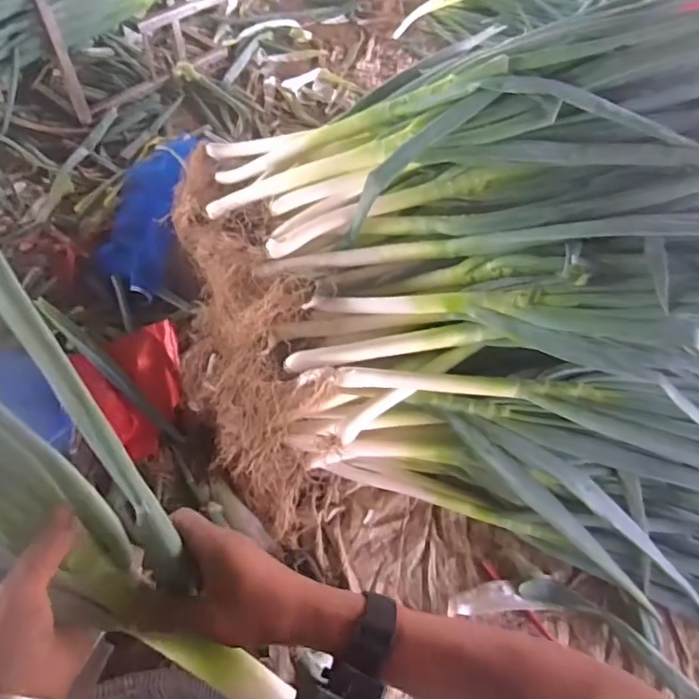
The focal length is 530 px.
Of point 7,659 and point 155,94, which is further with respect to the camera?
point 155,94

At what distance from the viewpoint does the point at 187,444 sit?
89.4 centimetres

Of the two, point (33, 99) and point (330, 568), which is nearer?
point (330, 568)

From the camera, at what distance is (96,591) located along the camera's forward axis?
35.7 cm

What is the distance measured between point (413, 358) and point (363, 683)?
0.506 metres

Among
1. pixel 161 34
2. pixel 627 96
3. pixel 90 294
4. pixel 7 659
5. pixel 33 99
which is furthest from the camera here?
pixel 161 34

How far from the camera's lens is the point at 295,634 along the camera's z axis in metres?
0.346

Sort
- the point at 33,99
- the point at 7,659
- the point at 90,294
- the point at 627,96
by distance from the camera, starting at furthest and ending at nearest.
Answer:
the point at 33,99 → the point at 90,294 → the point at 627,96 → the point at 7,659

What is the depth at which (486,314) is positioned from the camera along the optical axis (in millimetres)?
719

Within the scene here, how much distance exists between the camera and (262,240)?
82.4cm

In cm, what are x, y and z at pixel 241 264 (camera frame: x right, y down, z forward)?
(-16.8, -13.3, 82.5)

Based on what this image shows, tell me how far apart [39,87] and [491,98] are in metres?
1.214

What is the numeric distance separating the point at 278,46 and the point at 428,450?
4.466 ft

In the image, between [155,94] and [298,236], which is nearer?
[298,236]

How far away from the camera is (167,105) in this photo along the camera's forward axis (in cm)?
139.7

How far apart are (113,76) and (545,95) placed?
117.7cm

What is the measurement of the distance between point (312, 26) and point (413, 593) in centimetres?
165.0

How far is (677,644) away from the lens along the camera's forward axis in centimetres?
77.9

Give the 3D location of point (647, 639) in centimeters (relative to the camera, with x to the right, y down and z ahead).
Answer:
(43.9, 42.7, 77.6)

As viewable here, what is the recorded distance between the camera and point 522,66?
2.408 ft

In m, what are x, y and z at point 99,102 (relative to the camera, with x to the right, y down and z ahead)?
(-0.639, -0.632, 1.349)

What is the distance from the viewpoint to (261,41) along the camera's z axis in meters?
1.587

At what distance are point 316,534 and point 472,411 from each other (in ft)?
1.055
